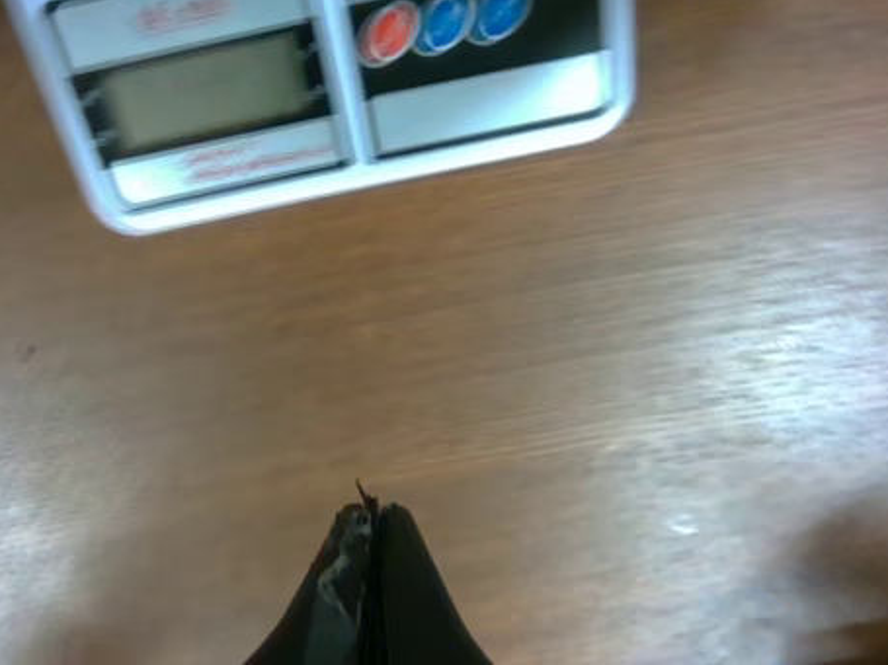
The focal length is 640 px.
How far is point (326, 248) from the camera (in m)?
0.20
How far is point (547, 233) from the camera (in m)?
0.20
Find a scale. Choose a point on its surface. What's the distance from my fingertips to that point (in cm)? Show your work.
Where the fingertips would meet: at (382, 538), depth ≈ 9.5 cm
Scale: at (258, 86), depth ≈ 16.7 cm
Ahead = object depth − fingertip depth = 16.7 − 9.5 = 7.2 cm
Right of the fingertips ≈ -3.3 cm
Down from the fingertips ≈ -9.4 cm
Straight-line distance = √(ahead² + right² + down²) = √(7.2² + (-3.3)² + (-9.4)²) = 12.3 cm
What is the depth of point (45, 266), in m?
0.20
